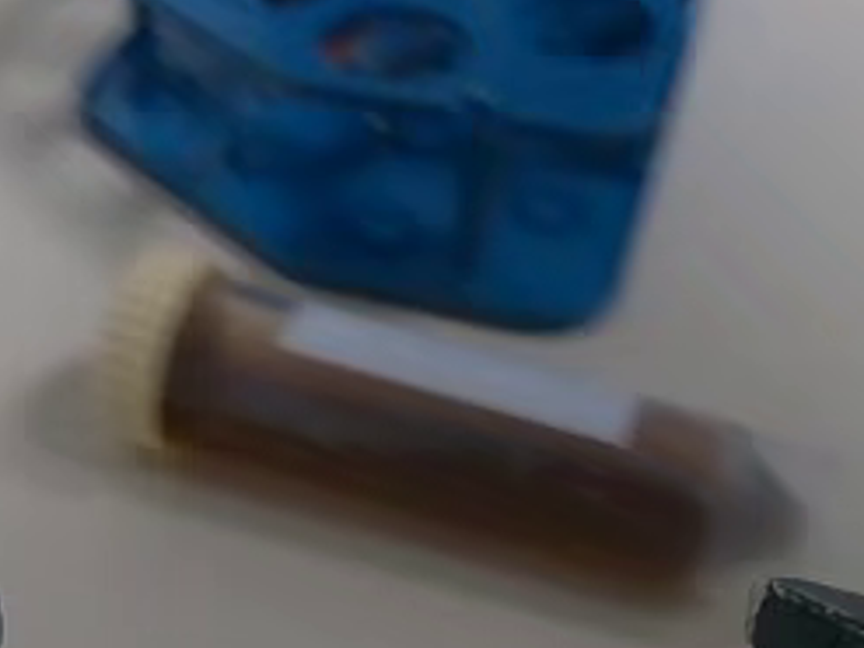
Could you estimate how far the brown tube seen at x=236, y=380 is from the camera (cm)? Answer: 22.9 centimeters
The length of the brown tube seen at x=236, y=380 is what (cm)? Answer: 11.3 centimeters
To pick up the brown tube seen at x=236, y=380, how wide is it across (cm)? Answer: 3.0 centimeters
